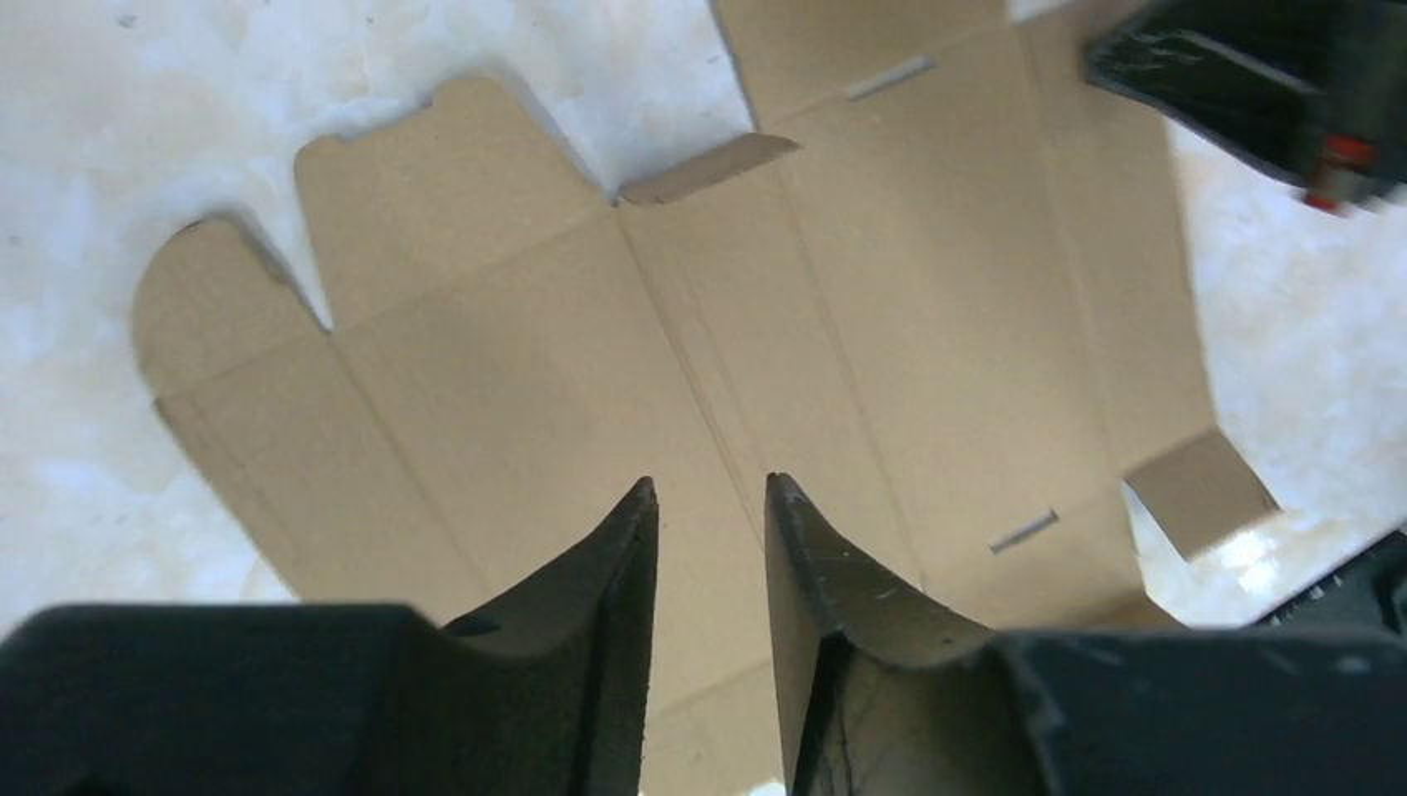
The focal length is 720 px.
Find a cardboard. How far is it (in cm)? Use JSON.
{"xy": [886, 322], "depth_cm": 24.5}
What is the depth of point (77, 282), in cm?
18.9
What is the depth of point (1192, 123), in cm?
20.8
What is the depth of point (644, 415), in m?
0.234
